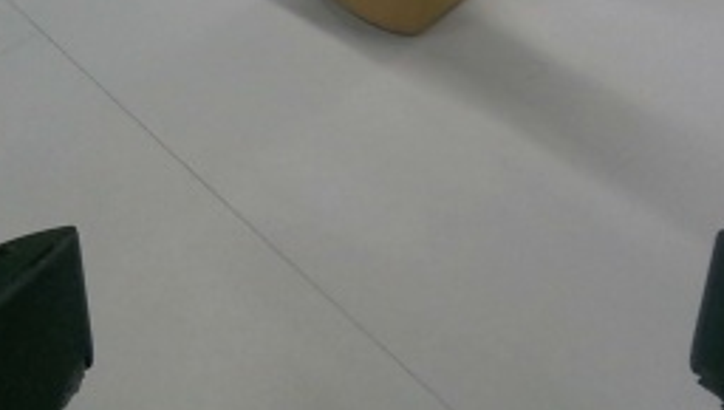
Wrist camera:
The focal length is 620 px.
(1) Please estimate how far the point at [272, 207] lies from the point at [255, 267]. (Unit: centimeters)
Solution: approx. 2.7 centimeters
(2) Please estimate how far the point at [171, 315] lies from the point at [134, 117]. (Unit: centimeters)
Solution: approx. 10.3 centimeters
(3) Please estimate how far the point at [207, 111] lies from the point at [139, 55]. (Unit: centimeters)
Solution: approx. 5.5 centimeters
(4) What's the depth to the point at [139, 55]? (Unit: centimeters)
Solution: approx. 29.8 centimeters
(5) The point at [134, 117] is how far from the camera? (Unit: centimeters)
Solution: approx. 27.6 centimeters
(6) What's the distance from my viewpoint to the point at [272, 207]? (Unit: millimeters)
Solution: approx. 247 millimeters
